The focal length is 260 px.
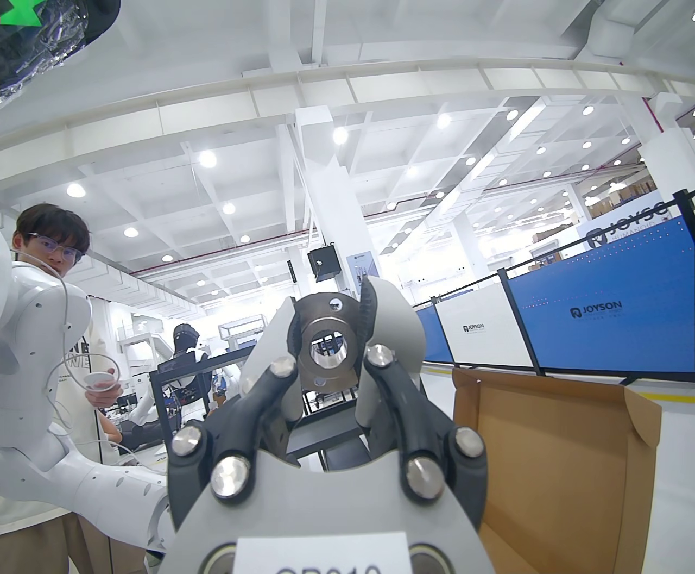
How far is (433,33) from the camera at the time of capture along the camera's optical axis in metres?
2.719

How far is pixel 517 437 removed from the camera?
1.324 feet

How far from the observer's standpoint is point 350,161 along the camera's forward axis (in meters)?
3.863

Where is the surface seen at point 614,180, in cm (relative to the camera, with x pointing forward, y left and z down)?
(550.2, -621.2, -242.0)

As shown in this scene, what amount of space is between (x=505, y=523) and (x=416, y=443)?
0.538 m

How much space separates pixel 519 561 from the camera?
13.94 inches

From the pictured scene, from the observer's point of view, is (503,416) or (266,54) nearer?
(503,416)

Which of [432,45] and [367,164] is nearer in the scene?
[432,45]

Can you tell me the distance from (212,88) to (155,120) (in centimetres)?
60.7

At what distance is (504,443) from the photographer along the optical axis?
1.408 feet

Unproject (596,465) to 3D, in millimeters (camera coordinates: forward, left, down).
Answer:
(275, -290, 207)

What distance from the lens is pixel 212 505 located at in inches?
2.04

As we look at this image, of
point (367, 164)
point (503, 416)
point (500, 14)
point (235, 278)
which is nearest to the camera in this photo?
point (503, 416)

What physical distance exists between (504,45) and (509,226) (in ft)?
13.879

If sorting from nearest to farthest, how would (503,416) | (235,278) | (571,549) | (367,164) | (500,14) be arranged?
(571,549), (503,416), (500,14), (367,164), (235,278)

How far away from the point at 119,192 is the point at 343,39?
3185mm

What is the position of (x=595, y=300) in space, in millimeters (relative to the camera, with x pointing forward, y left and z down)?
(1434, -1450, 85)

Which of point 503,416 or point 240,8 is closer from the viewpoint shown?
point 503,416

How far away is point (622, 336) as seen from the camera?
1278mm

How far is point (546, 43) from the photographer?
3137 mm

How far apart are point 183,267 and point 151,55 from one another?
3612 millimetres

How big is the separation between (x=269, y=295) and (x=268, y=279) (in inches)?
14.75

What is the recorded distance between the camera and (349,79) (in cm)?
267.1
